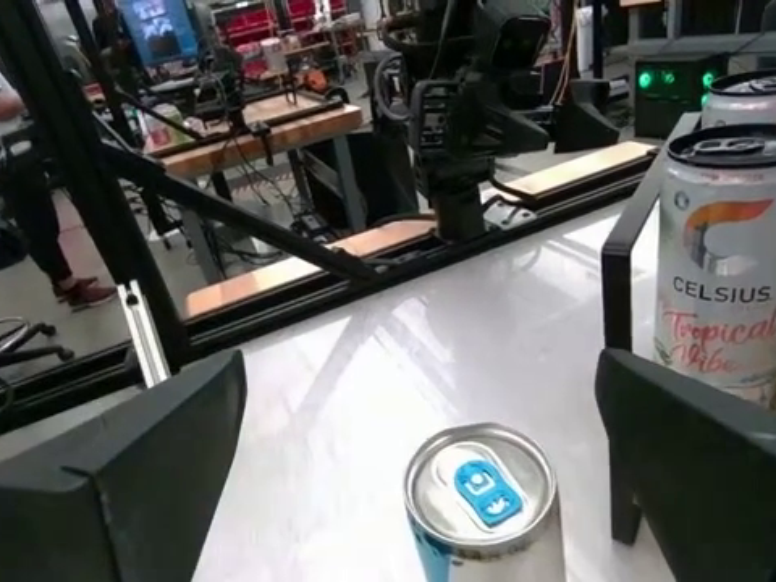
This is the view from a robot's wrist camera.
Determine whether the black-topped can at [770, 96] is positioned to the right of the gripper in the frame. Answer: yes
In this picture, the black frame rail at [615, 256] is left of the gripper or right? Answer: It's right for the black frame rail at [615, 256].
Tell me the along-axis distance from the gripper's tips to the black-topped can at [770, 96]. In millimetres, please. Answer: The black-topped can at [770, 96]: 187 millimetres.
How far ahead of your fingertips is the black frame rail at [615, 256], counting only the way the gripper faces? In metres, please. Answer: Around 0.098 metres to go.
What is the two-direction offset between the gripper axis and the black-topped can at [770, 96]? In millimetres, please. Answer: You'd move 191 millimetres right and 54 millimetres up.
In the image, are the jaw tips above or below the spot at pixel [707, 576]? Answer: In the image, the jaw tips are above the spot at pixel [707, 576].
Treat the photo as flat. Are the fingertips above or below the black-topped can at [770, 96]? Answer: The fingertips appear below the black-topped can at [770, 96] in the photo.
